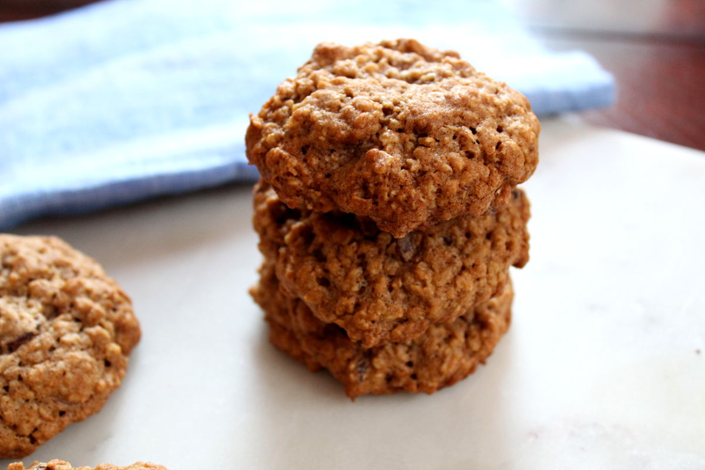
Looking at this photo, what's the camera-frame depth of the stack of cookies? It's 0.233 meters away.
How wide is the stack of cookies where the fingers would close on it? Around 0.066 meters, I'd say.
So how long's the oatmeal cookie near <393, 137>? 0.067 meters, roughly.
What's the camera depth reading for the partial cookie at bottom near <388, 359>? I'd say 0.264 meters.
